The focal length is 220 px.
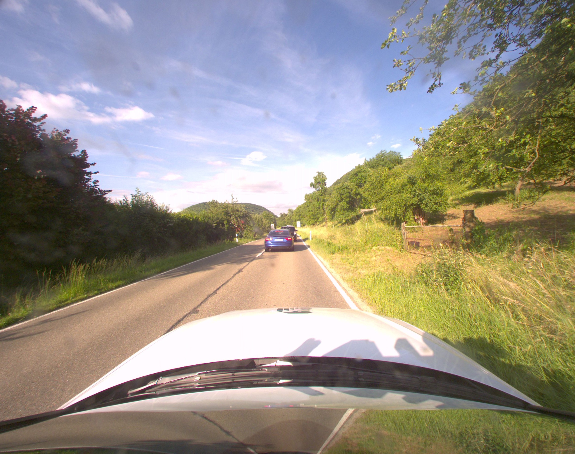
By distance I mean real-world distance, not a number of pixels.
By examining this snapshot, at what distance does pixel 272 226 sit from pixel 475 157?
7703cm

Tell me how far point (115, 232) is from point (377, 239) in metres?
13.9

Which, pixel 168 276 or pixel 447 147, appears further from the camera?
pixel 168 276

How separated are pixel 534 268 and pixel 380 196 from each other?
13.4 m

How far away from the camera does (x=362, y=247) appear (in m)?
11.8

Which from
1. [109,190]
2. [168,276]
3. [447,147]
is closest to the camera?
[447,147]

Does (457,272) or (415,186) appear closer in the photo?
(457,272)

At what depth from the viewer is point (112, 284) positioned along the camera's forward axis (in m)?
6.19

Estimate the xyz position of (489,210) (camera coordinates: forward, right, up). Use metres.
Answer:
(15.86, 14.58, 1.07)

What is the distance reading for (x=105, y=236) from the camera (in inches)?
430

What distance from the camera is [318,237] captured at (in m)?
21.1

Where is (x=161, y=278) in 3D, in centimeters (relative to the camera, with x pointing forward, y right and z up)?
(707, -428, -171)

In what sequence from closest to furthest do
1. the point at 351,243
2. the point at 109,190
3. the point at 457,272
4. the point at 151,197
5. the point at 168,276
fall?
the point at 457,272
the point at 168,276
the point at 109,190
the point at 351,243
the point at 151,197

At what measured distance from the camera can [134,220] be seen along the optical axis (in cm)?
1274

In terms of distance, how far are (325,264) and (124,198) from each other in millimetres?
12674

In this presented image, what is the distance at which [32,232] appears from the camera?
24.3 ft

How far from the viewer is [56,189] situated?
7102 millimetres

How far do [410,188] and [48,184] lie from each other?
18269mm

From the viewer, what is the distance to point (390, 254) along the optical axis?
30.7 feet

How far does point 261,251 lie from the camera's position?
13729 mm

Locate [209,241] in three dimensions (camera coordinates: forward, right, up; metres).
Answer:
(25.83, -9.84, -1.84)

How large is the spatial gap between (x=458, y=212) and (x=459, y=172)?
326cm

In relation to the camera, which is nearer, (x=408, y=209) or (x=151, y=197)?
(x=151, y=197)
